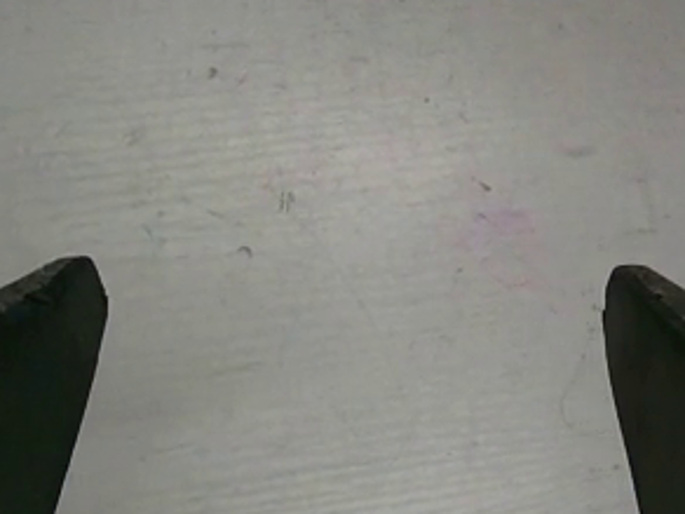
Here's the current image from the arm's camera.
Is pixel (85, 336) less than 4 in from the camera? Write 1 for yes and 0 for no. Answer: 0
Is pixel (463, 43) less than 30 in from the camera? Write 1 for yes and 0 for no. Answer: 1
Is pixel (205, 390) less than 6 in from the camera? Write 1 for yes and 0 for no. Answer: 0
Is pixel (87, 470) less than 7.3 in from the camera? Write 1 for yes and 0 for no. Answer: 0
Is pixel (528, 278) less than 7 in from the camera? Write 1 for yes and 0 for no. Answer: 0
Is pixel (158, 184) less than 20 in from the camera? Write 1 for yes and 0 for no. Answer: 1
